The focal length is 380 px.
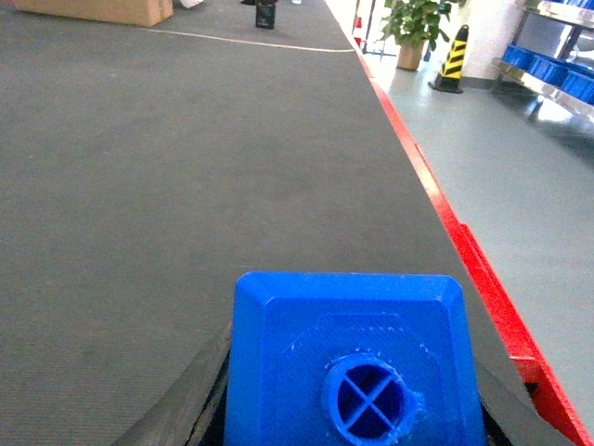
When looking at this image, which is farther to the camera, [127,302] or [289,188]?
[289,188]

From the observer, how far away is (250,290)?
0.227 feet

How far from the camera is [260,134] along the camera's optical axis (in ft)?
2.36

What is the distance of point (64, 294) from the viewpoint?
1.197ft

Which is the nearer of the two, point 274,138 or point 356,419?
point 356,419

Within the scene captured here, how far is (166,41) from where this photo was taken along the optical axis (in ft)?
3.85

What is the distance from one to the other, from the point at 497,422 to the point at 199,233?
42.8 centimetres

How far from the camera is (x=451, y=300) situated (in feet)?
0.23

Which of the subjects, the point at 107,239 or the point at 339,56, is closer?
the point at 107,239

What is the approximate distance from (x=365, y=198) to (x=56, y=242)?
16.02 inches

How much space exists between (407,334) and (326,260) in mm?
379

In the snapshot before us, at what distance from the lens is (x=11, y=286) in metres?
0.36

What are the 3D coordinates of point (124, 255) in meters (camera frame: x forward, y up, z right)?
(0.416, -0.026, -0.201)

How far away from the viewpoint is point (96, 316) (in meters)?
0.35

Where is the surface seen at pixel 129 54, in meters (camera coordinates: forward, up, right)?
(1.029, 0.491, -0.485)

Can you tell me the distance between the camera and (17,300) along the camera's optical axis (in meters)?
0.35

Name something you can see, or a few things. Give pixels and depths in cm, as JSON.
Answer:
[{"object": "belt", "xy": [186, 186], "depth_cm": 54.2}]

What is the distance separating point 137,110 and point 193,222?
40.0cm
